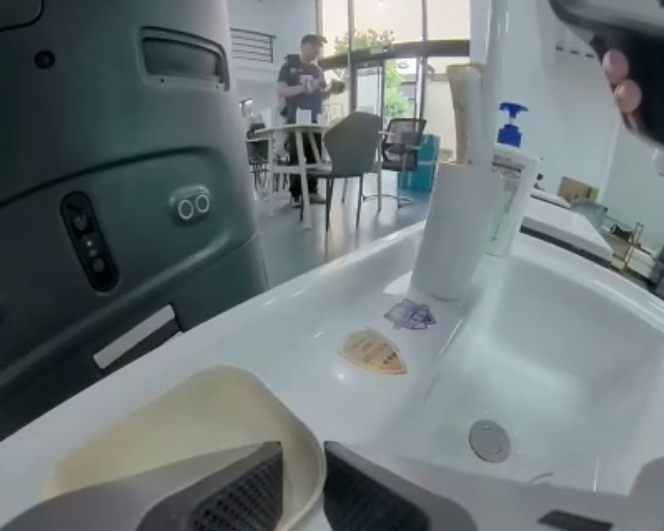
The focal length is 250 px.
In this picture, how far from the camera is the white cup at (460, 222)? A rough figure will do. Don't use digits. Twenty centimetres.
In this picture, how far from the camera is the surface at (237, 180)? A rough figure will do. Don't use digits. Thirty-two centimetres.
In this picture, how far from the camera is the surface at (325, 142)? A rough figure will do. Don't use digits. One hundred fifty centimetres.
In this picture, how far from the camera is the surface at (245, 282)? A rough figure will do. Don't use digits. Thirty-five centimetres.
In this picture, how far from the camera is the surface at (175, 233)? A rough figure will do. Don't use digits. Twenty-four centimetres.
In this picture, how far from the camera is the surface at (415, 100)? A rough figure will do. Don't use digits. Three hundred seventy-one centimetres.
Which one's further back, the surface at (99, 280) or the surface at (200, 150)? The surface at (200, 150).
